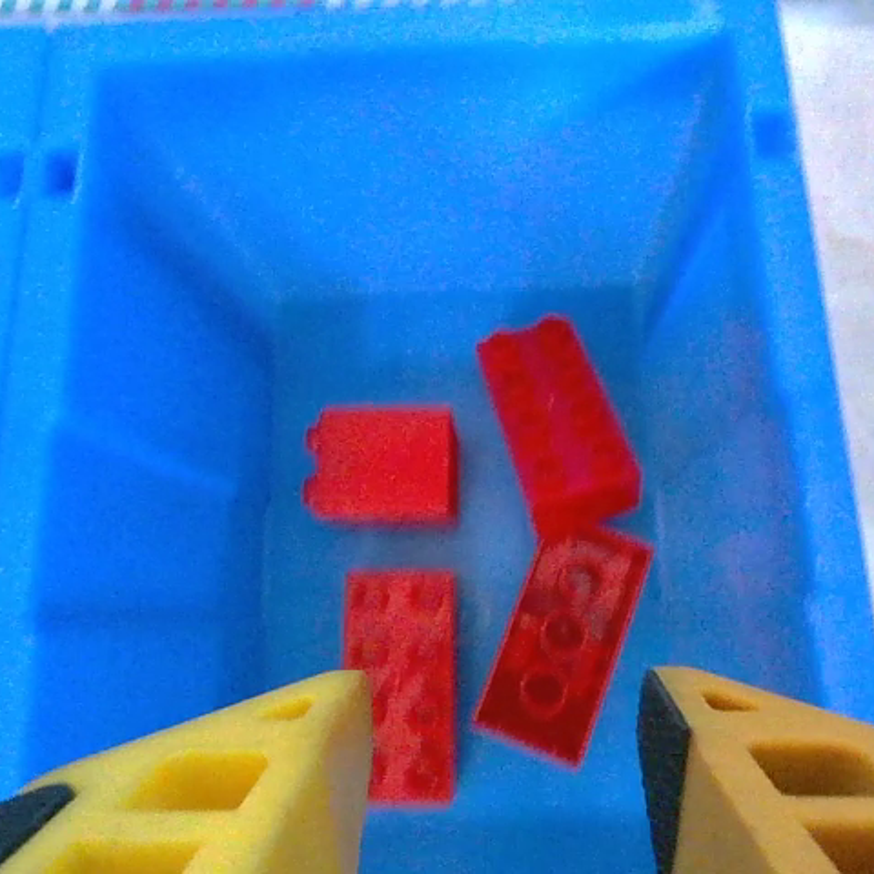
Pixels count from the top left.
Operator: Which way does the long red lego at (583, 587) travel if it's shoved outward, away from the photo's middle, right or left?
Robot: right
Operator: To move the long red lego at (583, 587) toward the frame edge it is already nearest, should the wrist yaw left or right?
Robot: left
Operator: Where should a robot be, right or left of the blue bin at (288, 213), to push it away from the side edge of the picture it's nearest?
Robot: left
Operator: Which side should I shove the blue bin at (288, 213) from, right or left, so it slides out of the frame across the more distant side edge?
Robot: left
